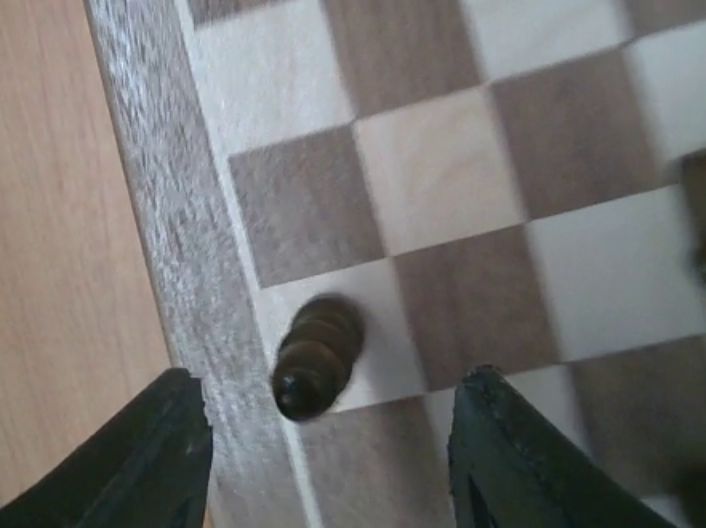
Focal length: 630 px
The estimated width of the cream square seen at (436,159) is 3.0 centimeters.
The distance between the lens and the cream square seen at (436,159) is 13.6 centimeters.
